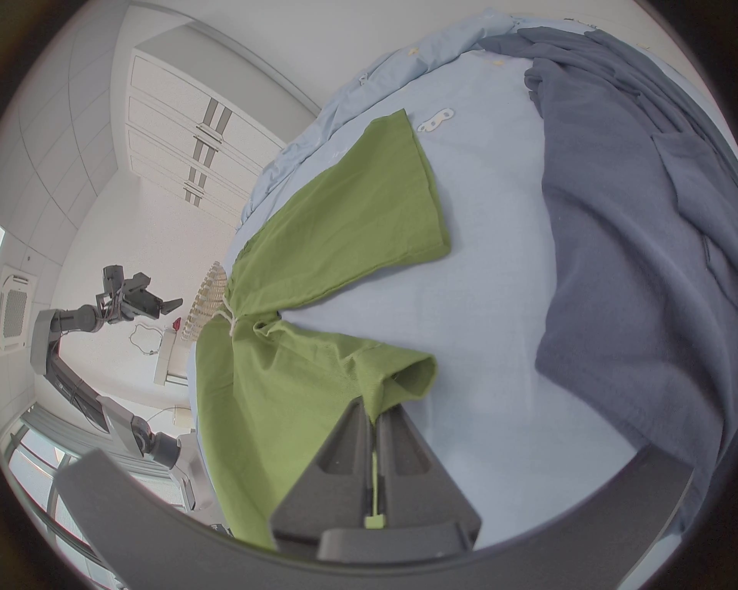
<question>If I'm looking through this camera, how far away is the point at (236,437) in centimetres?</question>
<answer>14.3 cm</answer>
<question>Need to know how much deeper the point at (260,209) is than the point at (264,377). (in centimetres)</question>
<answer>60.7 cm</answer>
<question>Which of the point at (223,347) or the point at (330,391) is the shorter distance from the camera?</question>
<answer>the point at (330,391)</answer>
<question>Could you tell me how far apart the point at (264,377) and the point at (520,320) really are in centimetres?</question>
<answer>18.6 cm</answer>
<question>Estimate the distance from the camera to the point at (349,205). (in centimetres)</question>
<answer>21.0 cm</answer>
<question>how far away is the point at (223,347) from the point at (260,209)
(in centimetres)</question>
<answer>72.2 cm</answer>
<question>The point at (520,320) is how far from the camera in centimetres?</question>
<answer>7.5 cm</answer>
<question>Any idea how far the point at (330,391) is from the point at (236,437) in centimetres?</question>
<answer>13.4 cm</answer>
